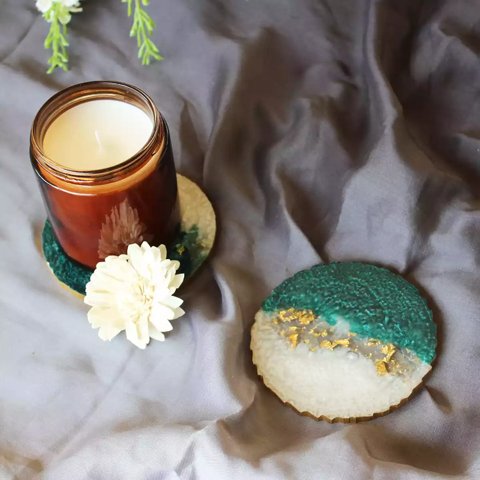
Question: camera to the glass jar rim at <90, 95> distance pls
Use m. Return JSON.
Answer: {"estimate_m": 0.463}

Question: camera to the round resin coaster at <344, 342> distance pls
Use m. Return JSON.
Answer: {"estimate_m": 0.445}

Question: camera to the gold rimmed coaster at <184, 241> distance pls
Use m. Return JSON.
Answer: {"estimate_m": 0.485}

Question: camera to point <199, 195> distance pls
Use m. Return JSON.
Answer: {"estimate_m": 0.507}

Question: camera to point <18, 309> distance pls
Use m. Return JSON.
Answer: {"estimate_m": 0.474}

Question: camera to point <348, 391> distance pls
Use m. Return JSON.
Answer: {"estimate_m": 0.433}

